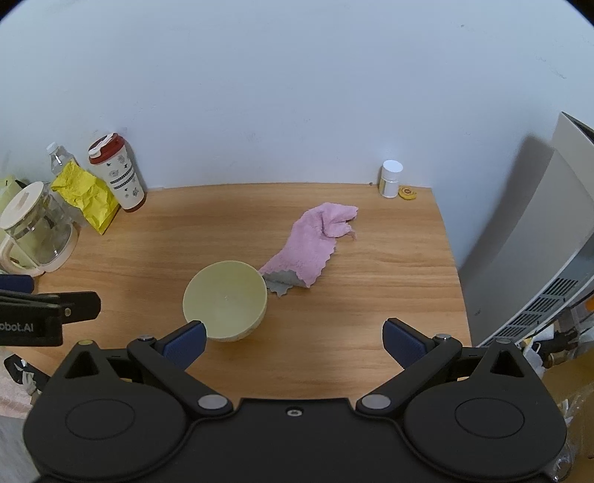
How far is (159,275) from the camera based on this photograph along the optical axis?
44.8 centimetres

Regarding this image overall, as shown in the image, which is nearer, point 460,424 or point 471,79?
point 460,424

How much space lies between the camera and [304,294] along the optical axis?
40.7 centimetres

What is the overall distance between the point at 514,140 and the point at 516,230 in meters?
0.174

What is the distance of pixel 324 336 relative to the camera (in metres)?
0.364

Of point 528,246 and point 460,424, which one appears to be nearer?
point 460,424

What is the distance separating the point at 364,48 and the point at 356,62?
2.7 centimetres

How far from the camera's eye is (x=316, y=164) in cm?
51.3

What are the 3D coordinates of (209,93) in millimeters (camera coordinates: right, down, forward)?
(-145, -280, 398)

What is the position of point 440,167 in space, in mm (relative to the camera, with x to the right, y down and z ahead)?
(283, -175, 463)

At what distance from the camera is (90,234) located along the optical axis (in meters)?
0.533

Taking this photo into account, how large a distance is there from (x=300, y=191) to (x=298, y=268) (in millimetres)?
202

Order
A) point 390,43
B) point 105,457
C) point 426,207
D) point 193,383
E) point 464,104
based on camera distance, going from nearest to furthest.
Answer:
point 105,457, point 193,383, point 390,43, point 464,104, point 426,207

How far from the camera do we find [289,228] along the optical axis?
0.490 metres

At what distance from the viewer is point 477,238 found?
1.953 ft

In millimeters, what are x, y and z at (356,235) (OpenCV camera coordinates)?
(106, -38, 467)

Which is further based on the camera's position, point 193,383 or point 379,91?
point 379,91

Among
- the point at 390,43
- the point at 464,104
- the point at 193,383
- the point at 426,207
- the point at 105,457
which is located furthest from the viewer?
the point at 426,207

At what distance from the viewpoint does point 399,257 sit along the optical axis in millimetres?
431

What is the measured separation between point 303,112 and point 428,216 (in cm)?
29.8

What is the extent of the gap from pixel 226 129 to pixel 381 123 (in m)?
0.275

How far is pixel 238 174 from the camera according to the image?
55.0cm

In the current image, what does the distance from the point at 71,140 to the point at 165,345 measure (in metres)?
0.677
